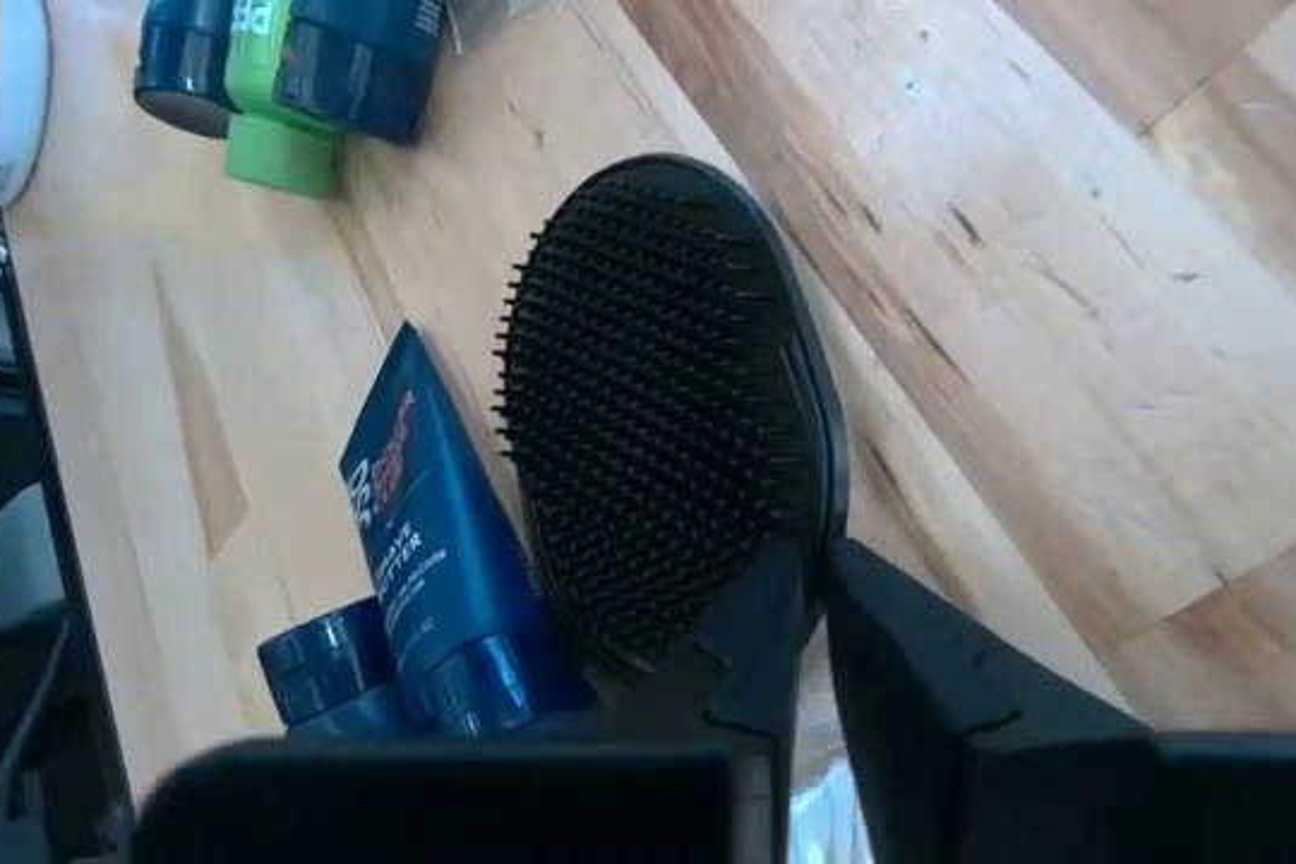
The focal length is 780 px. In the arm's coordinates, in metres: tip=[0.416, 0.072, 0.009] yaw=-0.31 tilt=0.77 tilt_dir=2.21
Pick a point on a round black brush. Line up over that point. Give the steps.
Round black brush: pixel (661, 409)
Spot straight below the gripper: (863, 557)
Error right in the picture ≈ -0.033 m
Error up in the picture ≈ 0.024 m
Picture right, in the arm's axes = (cos(yaw), sin(yaw)) = (cos(-0.31), sin(-0.31)) = (0.952, -0.305)
Picture up, in the arm's axes = (-sin(yaw), cos(yaw)) = (0.305, 0.952)
Move = error right · picture right + error up · picture up = -0.033 · (0.952, -0.305) + 0.024 · (0.305, 0.952) = (-0.024, 0.033) m
New position = tip + move = (0.416, 0.072) + (-0.024, 0.033) = (0.392, 0.105) m
Distance to move = √((-0.024)² + 0.033²) = 0.041 m
Lined up already (within 0.02 m)? 0.041 ≥ 0.02, so no
